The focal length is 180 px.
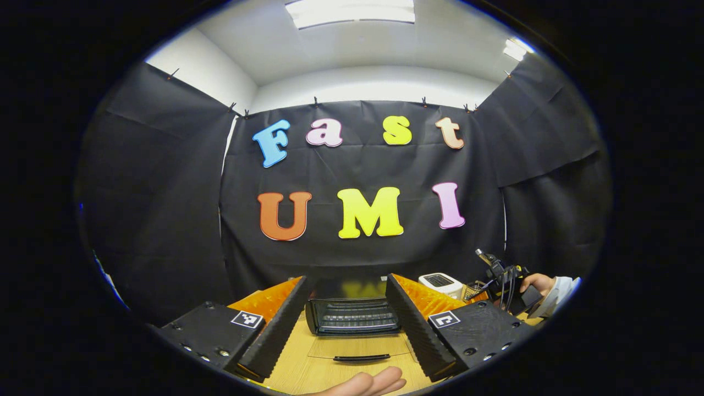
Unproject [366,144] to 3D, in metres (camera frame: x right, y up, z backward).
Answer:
(0.101, 0.383, -0.992)

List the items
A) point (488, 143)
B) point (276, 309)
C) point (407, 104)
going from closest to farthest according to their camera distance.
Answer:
point (276, 309) < point (488, 143) < point (407, 104)

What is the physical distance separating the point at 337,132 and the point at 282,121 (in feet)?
1.322

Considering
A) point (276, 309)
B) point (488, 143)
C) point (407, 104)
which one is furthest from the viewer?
point (407, 104)

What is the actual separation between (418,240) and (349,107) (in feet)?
3.433

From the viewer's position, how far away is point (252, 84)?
1.322 meters

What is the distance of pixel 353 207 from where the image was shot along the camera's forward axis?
909 mm

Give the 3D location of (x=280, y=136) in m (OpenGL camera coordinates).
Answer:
(-0.442, 0.473, -0.996)

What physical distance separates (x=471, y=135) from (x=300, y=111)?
3.847 ft

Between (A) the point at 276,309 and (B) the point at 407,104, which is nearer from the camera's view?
(A) the point at 276,309

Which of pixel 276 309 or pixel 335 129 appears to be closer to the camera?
pixel 276 309

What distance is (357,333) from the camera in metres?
0.387

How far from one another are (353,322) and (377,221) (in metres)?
0.571

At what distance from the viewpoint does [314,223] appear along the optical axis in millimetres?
891

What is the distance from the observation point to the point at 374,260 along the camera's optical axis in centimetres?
83.3

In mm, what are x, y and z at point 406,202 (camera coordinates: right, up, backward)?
(303, -3, -899)

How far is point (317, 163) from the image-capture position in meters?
0.973

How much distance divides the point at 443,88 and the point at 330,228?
1553mm

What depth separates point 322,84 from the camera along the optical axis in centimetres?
125.8

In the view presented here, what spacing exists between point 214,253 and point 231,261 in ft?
0.412

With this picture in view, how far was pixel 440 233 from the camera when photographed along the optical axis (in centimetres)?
81.2

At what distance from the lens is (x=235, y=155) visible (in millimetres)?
938
